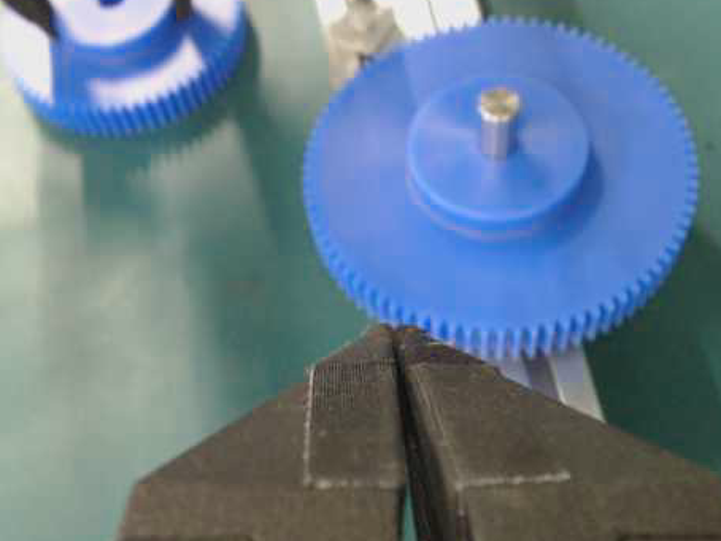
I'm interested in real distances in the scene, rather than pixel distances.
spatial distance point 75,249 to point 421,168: 14.6 cm
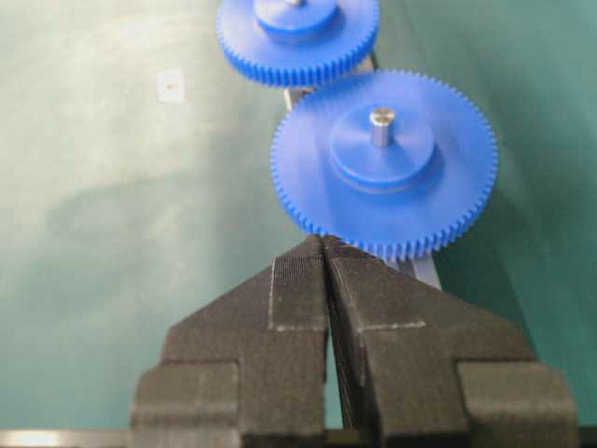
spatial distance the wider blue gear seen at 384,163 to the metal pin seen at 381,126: 2.0 cm
